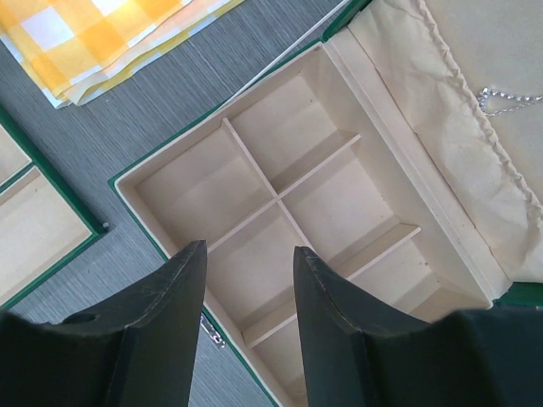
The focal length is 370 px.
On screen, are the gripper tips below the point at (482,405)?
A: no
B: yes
A
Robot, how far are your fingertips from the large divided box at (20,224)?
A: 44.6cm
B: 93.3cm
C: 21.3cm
C
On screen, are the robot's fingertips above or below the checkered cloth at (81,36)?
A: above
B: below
B
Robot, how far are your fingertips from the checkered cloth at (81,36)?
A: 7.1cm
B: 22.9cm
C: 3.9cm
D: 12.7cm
B
